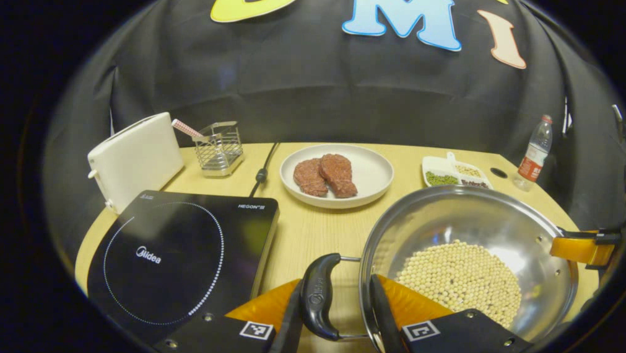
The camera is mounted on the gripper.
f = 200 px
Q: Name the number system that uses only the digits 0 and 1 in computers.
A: Binary
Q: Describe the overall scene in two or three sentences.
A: A light wooden table stands in front of a dark cloth backdrop decorated with colourful letters. On it are a cooktop, a white toaster-like appliance, a small wire basket, a plate of brown meat-like patties, a divided dish of small items and a bottle. In the foreground, gripper jaws are close to the handle of a shiny pan holding small pale round pieces.
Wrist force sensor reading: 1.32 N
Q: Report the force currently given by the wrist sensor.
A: The wrist force sensor reads 1.32 N.
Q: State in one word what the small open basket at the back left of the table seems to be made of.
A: Metal
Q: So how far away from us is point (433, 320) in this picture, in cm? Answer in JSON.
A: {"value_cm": 5.6}
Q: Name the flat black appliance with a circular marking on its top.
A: An induction cooktop
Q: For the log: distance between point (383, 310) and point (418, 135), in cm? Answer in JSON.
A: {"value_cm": 58.4}
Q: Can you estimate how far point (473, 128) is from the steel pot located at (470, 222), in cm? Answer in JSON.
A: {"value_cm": 49.1}
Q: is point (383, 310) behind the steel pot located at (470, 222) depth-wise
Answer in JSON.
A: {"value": false}
